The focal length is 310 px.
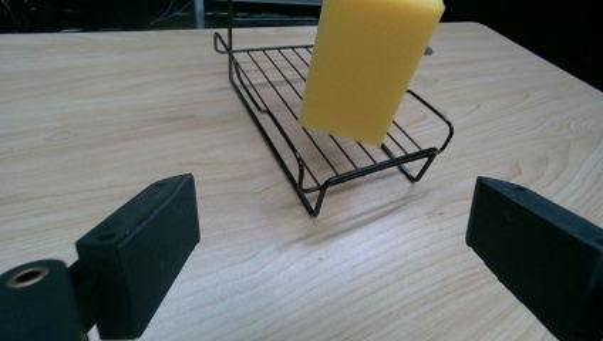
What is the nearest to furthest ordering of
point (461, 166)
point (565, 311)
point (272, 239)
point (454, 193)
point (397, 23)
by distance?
point (565, 311)
point (397, 23)
point (272, 239)
point (454, 193)
point (461, 166)

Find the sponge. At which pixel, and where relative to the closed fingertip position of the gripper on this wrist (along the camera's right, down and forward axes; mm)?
[370,64], offset (35, -77, 87)

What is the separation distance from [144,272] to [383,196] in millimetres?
221

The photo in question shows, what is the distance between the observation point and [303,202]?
0.242m

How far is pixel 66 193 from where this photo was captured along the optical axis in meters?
0.211

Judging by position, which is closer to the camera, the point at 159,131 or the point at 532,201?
the point at 532,201

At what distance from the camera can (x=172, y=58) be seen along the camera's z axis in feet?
1.147

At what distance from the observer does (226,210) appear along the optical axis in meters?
0.224

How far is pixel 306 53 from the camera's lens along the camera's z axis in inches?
16.22

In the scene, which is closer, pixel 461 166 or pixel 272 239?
pixel 272 239

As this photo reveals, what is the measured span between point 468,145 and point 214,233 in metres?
0.280

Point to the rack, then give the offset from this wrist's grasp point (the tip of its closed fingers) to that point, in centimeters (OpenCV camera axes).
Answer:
(334, 152), offset (2.1, -2.4, 17.5)

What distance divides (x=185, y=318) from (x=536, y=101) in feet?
1.685

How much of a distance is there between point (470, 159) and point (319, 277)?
0.215 m

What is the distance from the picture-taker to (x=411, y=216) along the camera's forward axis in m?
0.252

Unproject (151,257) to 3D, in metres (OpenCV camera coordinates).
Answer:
(-0.034, 0.019, 0.069)

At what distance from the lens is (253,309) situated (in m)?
0.182

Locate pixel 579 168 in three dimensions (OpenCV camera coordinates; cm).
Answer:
(31.2, -0.3, 34.4)

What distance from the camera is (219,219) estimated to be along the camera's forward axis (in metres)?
0.219
